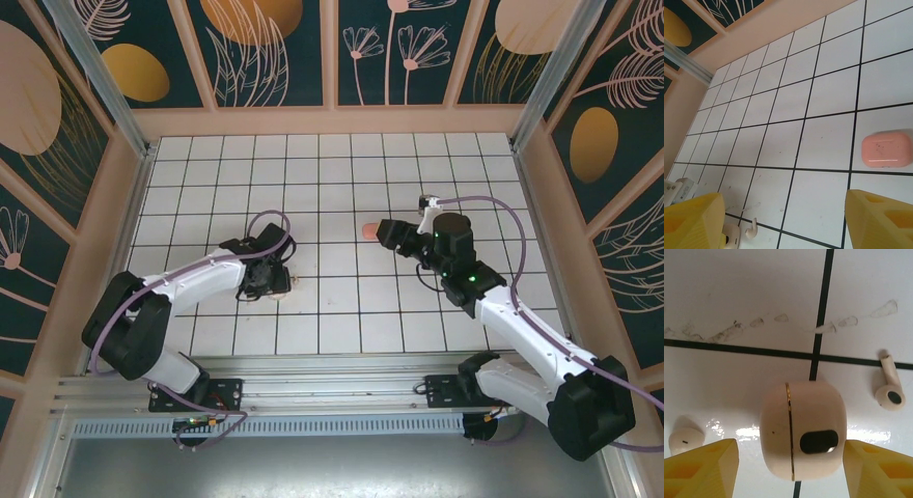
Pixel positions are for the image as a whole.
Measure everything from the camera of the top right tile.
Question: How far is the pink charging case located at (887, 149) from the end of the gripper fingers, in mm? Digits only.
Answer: 206

